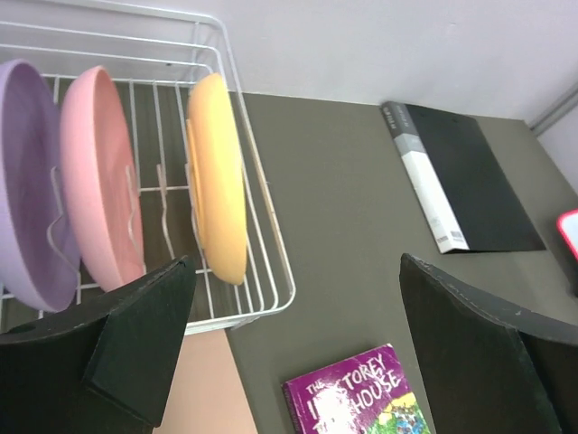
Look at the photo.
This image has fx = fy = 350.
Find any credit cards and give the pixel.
I can't find the credit cards in this picture.
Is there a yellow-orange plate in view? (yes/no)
Yes.
